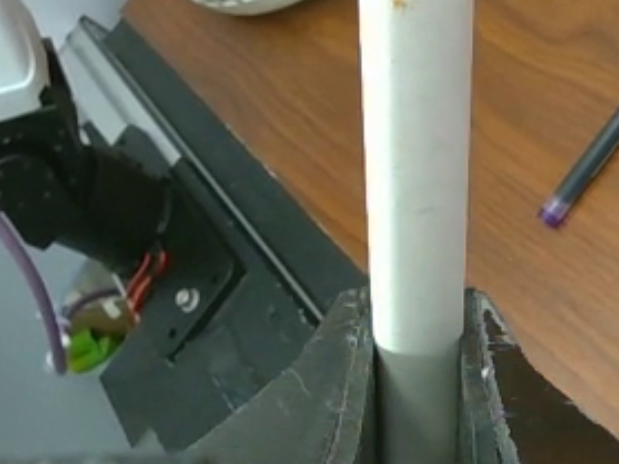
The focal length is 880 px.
closest between the spot at (178, 300) and the spot at (555, 307) - the spot at (555, 307)
the spot at (611, 338) depth estimate - 0.335m
depth of the spot at (256, 25) - 0.604m
dist the spot at (61, 189) to the spot at (258, 54) - 0.170m
the spot at (145, 300) observed depth - 0.547m
measured depth of the spot at (61, 189) - 0.486m
